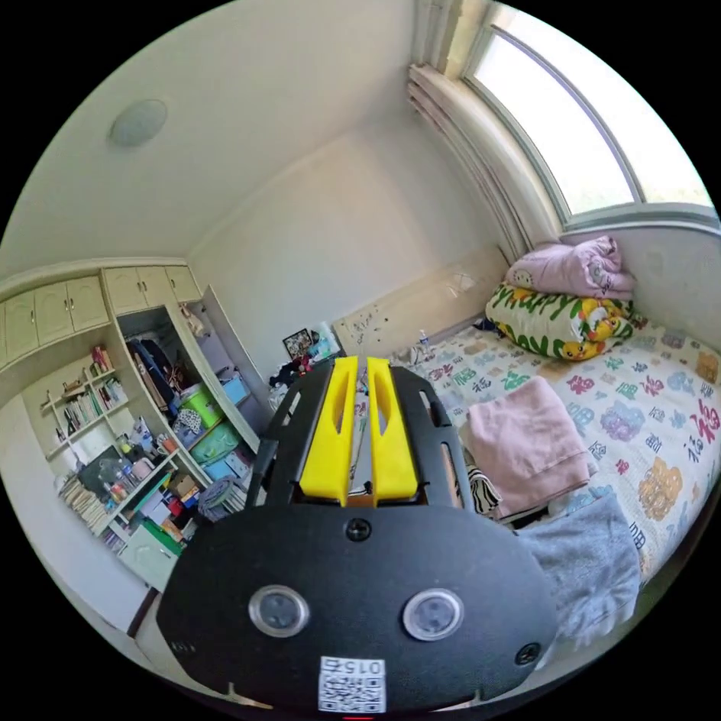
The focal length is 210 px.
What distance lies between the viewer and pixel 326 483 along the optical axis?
0.199 ft

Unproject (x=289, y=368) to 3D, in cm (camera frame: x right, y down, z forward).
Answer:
(-91.0, 10.1, 267.4)

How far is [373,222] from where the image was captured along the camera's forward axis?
7.929 feet

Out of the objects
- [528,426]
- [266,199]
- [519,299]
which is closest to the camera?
[528,426]

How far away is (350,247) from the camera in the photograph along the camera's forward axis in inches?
99.36

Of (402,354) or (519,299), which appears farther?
(402,354)

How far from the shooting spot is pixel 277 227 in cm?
242.9

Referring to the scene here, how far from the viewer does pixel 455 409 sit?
4.441 feet

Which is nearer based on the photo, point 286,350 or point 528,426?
point 528,426

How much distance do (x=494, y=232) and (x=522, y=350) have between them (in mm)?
1919

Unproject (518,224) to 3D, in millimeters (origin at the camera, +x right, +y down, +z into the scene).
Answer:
(1677, -1454, 1651)

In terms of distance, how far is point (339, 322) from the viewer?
2.810m

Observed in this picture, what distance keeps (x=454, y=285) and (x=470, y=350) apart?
109.9cm

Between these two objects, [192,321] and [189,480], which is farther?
[192,321]

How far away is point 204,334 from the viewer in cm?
286.6

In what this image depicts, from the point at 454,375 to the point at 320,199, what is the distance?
2642 millimetres

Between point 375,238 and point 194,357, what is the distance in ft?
9.194

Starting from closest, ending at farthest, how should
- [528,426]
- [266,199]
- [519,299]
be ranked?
1. [528,426]
2. [519,299]
3. [266,199]

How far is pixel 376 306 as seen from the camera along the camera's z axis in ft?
8.936

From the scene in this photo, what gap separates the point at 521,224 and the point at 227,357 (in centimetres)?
437.4

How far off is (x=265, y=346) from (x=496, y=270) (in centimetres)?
345.8

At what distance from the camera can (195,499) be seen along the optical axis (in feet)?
5.533

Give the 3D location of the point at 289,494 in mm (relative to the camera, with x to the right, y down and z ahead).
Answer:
(-22, 41, 56)
